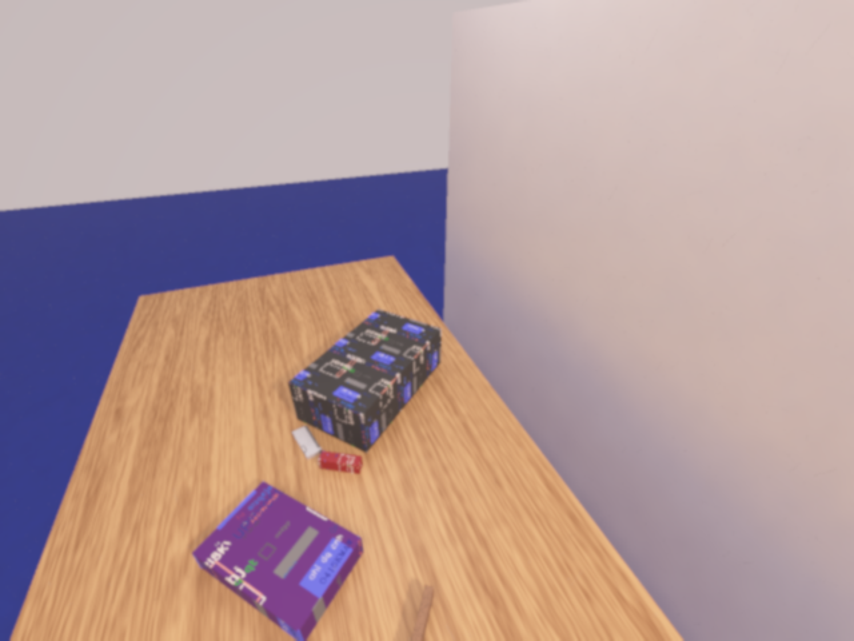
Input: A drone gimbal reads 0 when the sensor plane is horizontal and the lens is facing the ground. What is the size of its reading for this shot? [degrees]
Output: 56
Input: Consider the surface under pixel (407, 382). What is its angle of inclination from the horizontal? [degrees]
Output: 90
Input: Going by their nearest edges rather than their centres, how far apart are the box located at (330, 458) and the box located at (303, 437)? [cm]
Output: 1.2
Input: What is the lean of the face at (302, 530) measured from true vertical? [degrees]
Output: 90
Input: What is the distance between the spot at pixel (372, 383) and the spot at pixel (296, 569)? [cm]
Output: 23.6
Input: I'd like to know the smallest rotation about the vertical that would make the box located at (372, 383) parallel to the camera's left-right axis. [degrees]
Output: 61
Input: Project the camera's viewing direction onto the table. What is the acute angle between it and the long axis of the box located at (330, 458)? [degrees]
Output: 81
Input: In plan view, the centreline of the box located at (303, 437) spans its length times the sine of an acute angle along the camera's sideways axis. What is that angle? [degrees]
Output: 36
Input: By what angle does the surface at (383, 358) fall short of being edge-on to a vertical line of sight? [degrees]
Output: 90
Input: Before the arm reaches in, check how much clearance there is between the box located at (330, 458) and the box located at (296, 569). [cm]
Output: 6.1
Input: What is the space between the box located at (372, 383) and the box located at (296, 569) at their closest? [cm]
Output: 11.1
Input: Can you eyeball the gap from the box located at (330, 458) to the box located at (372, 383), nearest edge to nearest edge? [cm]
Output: 1.8
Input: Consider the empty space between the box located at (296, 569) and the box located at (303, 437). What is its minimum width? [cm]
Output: 6.4
